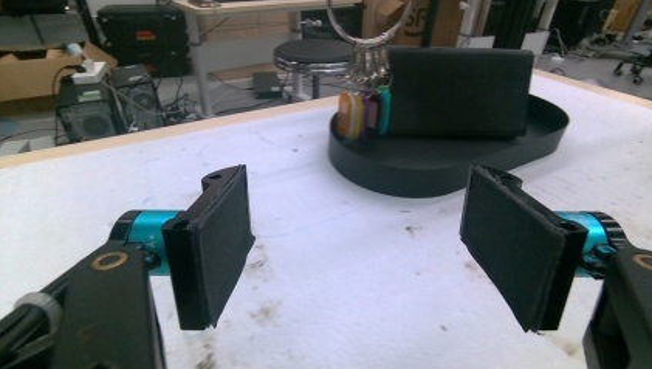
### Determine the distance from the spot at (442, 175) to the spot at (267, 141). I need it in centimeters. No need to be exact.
approx. 19 centimeters

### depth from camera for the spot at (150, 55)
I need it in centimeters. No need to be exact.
approx. 236 centimeters

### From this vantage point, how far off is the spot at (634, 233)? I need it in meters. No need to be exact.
approx. 0.27 meters

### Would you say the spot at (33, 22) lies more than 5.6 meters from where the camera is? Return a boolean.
false

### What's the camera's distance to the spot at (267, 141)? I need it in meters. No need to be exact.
approx. 0.38 meters

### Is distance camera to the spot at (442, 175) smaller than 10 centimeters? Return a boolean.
false

